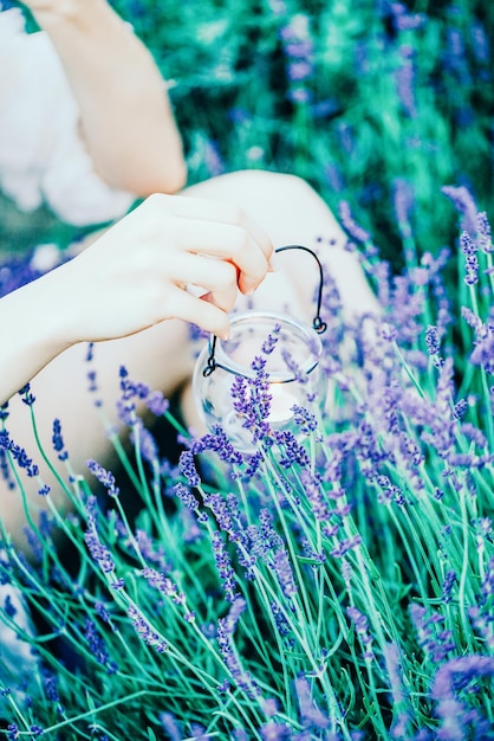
Question: Which object, the glass candle holder or the purple flower located at [229, 648], has more distance to the camera?
A: the glass candle holder
B: the purple flower
Answer: A

Question: Which object, the lavender flower located at [225, 568] or the metal wire loop, has more distance to the camera?
A: the lavender flower
B: the metal wire loop
Answer: B

Question: Which object, point [170, 368] or point [82, 329], has more distance to the camera?
A: point [82, 329]
B: point [170, 368]
Answer: B

Question: How far apart are the purple flower located at [229, 648] and the glass candle holder located at [279, 367] in real space, point to point?
A: 20 cm
B: 34 cm
Answer: A

Question: Give me the depth of point [18, 412].
A: 91 cm
B: 48 cm
Answer: A

Question: does the camera sit more than 300 cm from point [117, 116]
A: Yes
B: No
Answer: B

